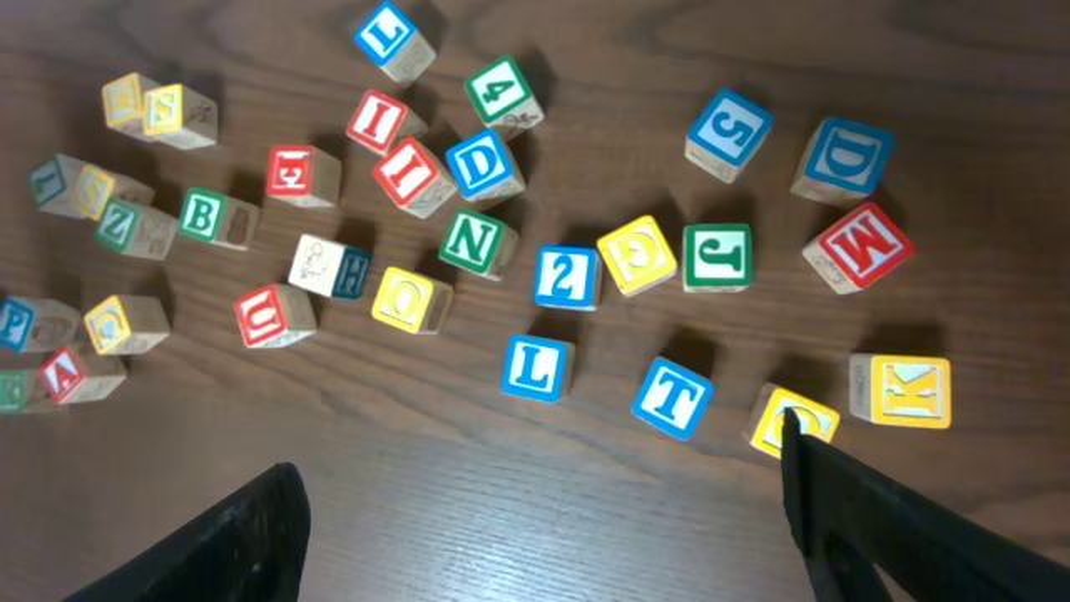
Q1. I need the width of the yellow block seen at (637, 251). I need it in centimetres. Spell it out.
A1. three centimetres

